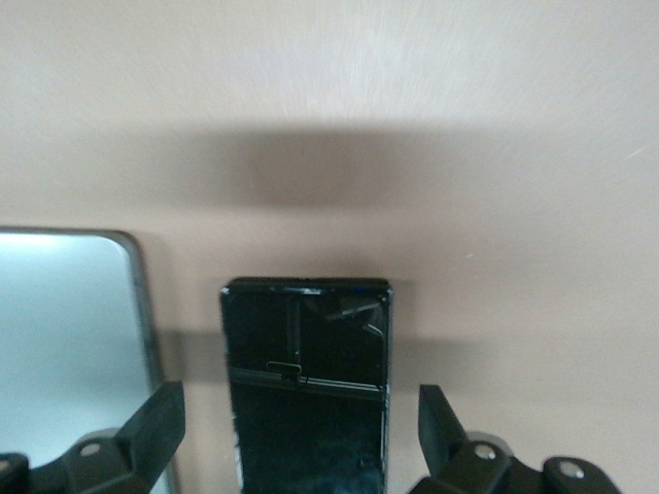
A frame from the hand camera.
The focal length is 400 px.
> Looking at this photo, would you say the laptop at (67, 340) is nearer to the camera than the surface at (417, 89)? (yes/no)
No.
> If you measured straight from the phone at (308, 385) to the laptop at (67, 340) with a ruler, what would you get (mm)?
~108 mm
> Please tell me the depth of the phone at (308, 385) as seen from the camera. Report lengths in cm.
Depth: 17.1 cm.
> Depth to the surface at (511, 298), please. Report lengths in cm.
Approximately 16.5 cm.
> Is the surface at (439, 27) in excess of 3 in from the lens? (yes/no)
Yes.
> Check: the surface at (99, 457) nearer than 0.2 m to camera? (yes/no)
Yes.
